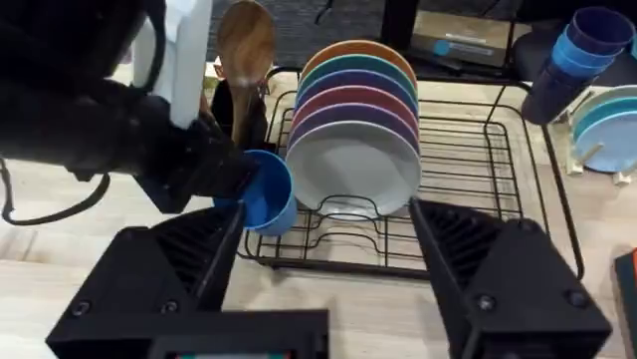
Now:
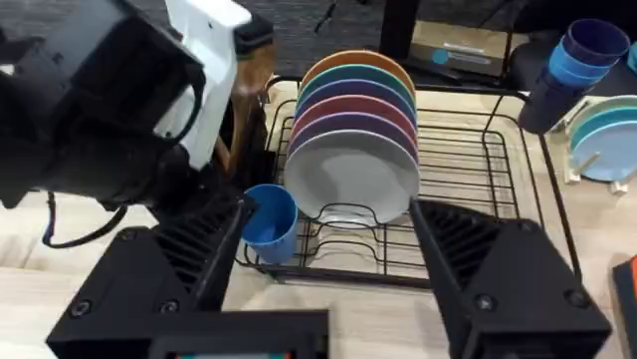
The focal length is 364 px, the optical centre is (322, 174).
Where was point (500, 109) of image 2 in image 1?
[502, 99]
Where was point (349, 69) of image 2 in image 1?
[350, 59]
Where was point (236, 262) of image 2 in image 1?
[237, 256]
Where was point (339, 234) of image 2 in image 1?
[340, 226]
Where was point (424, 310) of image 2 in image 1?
[425, 302]
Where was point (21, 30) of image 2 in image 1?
hidden
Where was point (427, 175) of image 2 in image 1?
[428, 166]
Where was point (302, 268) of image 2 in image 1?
[302, 260]
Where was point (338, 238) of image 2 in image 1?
[339, 230]
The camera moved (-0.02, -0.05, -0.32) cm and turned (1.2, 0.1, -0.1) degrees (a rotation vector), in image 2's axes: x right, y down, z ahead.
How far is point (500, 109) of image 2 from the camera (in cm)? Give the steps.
Match in image 1: (502, 99)
Lens distortion: small
Corrected for the turn = (502, 99) rotated by (-1.2, -0.1, 0.1) degrees = (501, 107)
Disparity in y = 107 - 109 = -2 px, too small to triangulate
Depth: about 65.8 cm
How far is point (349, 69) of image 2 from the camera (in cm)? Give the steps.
Match in image 1: (350, 59)
Lens distortion: small
Corrected for the turn = (350, 59) rotated by (-1.2, -0.1, 0.1) degrees = (349, 67)
Disparity in y = 67 - 69 = -2 px, too small to triangulate
Depth: about 48.0 cm
